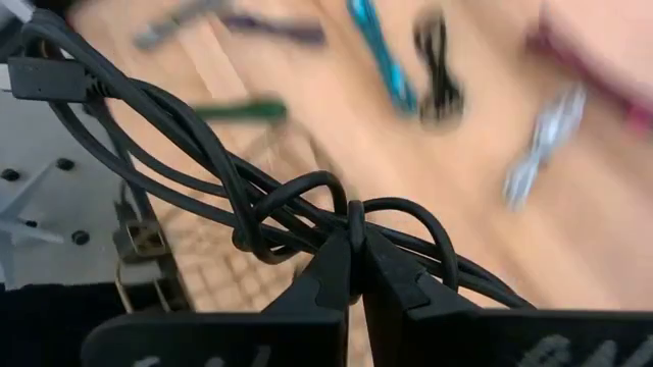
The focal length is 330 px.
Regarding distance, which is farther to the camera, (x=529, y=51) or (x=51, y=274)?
(x=51, y=274)

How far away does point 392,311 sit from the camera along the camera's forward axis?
71mm

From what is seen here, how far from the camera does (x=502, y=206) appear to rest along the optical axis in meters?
0.323

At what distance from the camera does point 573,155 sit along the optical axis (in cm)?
31.0

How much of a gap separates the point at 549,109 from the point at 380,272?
0.332 metres

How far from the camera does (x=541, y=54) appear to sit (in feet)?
1.077

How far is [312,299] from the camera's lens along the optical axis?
6.2 centimetres

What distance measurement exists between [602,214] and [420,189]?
162 mm

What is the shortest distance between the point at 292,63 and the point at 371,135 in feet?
0.454

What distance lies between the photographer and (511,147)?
1.070 feet

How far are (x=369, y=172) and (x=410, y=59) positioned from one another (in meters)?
0.134

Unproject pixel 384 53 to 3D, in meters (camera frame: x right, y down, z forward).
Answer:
(0.067, -0.146, 0.364)

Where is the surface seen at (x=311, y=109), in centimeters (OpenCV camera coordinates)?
(-1.4, -9.1, 39.4)

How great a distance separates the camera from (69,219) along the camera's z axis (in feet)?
5.249

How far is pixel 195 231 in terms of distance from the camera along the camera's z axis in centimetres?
42.0

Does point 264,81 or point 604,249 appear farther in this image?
point 264,81

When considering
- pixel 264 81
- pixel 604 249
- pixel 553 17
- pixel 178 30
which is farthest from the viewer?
pixel 178 30

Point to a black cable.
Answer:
(255,199)
